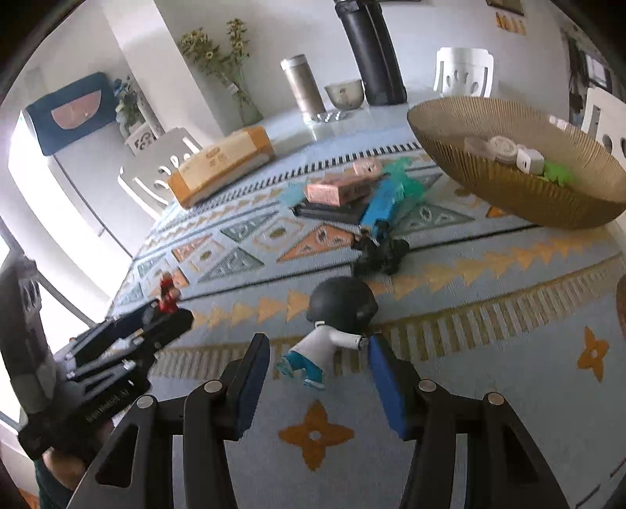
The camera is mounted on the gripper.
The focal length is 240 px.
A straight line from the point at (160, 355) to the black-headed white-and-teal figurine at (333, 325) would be 18.1 centimeters long.
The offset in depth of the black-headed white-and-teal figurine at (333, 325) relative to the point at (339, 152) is -20.1 centimeters.
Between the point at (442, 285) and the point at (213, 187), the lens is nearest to the point at (442, 285).
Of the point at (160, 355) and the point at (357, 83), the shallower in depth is the point at (160, 355).
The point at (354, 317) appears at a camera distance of 13.7 centimeters.
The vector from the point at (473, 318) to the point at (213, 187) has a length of 41.6 centimeters.
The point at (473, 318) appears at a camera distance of 12.8 centimeters.
